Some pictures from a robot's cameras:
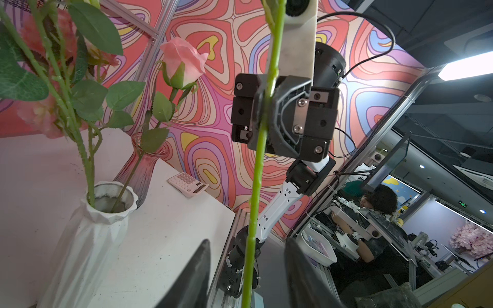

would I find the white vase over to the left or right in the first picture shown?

left

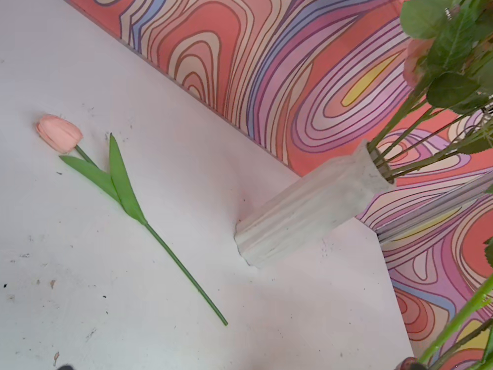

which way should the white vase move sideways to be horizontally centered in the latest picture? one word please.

left

